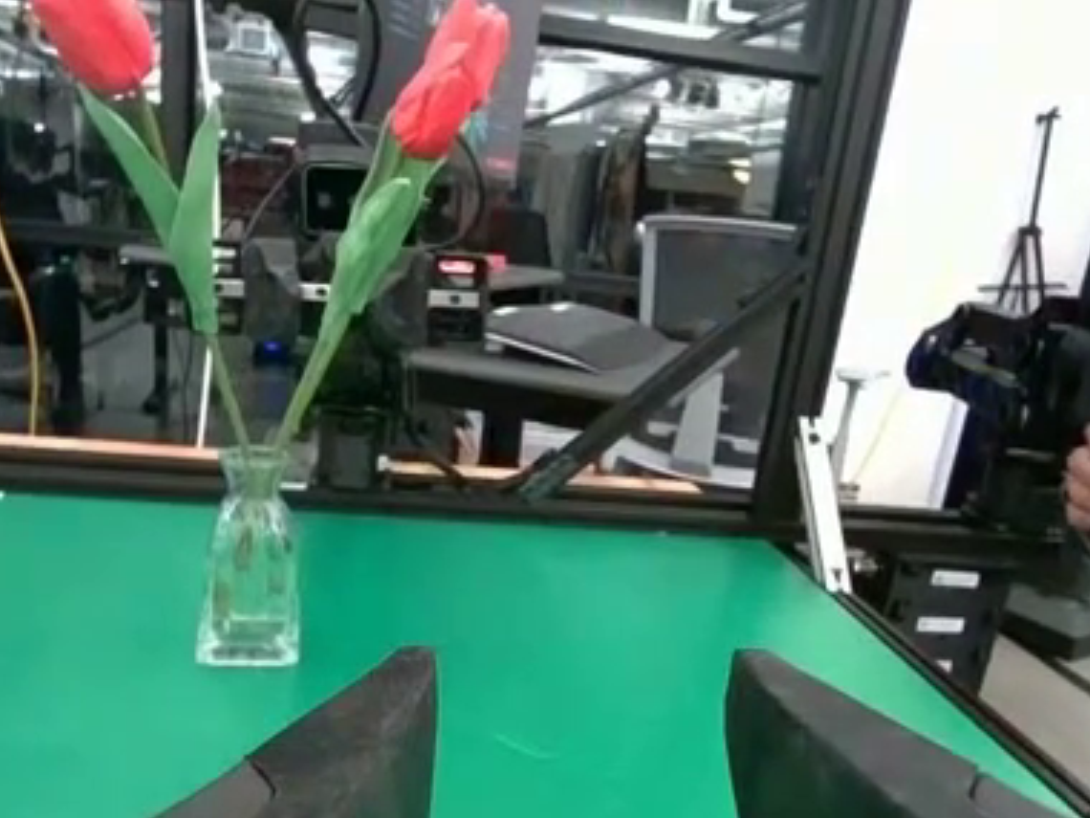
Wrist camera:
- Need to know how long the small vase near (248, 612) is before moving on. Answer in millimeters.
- 116 millimetres
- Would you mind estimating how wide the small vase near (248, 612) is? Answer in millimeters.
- 43 millimetres
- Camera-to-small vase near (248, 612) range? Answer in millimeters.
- 496 millimetres
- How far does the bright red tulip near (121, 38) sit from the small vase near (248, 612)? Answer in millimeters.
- 276 millimetres
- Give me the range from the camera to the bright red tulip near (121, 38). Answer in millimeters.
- 335 millimetres
